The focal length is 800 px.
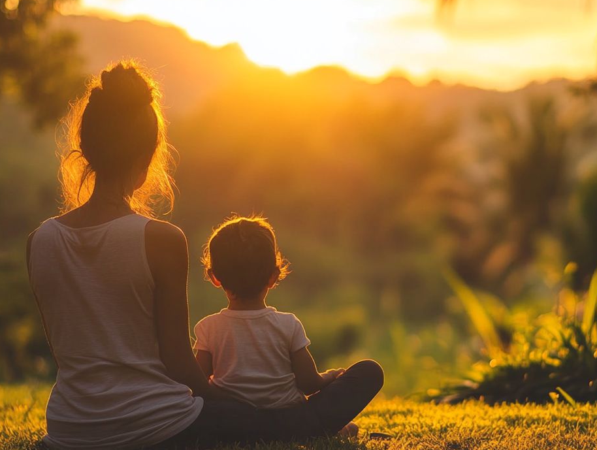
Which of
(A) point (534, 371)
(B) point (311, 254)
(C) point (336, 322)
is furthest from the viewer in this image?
(B) point (311, 254)

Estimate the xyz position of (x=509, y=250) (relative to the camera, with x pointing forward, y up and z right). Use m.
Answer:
(33.09, -1.07, 8.86)

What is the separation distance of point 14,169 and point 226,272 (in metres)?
44.3

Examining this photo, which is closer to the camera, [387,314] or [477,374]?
[477,374]

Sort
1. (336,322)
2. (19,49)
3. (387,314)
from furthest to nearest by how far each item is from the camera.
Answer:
(387,314) > (336,322) > (19,49)

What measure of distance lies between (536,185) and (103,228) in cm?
3020

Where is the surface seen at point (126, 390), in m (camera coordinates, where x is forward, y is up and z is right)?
(3.58, -0.74, -0.77)

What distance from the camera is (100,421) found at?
3615 mm

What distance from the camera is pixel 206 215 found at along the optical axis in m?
54.9

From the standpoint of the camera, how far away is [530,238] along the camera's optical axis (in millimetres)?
32573

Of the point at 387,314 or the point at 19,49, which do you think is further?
the point at 387,314

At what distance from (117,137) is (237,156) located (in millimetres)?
53114

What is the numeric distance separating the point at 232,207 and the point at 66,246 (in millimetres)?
52561

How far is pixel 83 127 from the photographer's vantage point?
3708 millimetres

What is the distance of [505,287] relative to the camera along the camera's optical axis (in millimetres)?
34217

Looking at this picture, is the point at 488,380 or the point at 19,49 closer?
the point at 488,380

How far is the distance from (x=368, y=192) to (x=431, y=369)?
48.0 metres

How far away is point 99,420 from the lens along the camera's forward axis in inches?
142

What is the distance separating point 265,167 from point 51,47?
4402cm

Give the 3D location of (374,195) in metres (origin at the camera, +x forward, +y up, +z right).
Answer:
(57.44, 2.13, 5.51)

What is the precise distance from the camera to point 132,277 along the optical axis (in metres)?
3.53

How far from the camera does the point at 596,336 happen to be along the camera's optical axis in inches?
241

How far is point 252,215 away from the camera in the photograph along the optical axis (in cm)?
449
